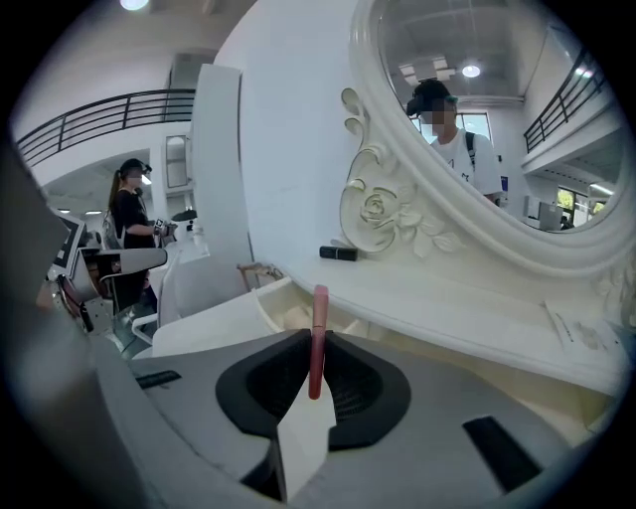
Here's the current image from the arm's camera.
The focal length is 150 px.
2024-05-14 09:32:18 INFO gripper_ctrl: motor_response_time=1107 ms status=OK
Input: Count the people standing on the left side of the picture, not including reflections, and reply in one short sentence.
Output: There is one person standing on the left side.
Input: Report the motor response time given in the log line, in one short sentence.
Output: The motor response time is 1107 ms.
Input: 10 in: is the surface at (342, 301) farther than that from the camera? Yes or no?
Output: no
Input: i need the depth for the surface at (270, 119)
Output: 16.9 in
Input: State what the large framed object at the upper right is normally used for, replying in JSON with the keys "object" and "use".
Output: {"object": "mirror", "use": "looking at one's reflection"}
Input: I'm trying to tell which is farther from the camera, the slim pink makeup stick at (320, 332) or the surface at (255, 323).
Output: the surface at (255, 323)
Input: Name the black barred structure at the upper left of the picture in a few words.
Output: A balcony railing
